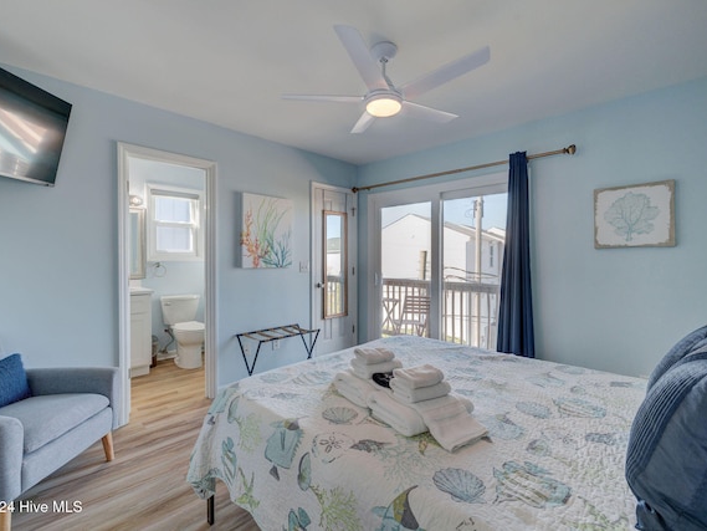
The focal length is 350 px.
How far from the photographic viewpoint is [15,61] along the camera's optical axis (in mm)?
2248

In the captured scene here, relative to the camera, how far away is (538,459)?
1.08 m

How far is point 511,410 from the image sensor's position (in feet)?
4.67

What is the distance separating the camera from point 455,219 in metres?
3.73

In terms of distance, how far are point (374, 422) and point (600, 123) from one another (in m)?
2.90

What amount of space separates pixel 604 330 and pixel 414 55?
8.21 feet

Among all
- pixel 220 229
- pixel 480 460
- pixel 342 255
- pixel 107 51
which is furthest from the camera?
pixel 342 255

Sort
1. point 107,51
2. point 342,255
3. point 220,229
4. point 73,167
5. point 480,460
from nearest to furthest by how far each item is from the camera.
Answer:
point 480,460 → point 107,51 → point 73,167 → point 220,229 → point 342,255

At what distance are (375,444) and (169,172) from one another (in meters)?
4.52

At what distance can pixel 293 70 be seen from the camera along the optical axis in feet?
7.38

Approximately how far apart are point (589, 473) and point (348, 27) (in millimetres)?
1801

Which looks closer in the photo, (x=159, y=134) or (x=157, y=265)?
(x=159, y=134)

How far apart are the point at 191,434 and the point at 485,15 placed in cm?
329

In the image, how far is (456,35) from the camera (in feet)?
6.14

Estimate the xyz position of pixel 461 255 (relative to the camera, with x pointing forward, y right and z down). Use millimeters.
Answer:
(3687, 1171, -106)

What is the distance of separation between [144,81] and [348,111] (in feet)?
4.80

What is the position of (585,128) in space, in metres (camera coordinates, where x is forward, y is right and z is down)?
(2.76, 1.91, -1.12)

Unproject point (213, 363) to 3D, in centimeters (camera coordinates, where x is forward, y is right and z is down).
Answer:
(328, -130, 91)

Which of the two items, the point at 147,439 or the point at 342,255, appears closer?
the point at 147,439

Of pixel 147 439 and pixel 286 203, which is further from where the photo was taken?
pixel 286 203

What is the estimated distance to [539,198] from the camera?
9.91 ft

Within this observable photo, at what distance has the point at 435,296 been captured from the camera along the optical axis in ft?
12.6

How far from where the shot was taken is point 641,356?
8.28 ft
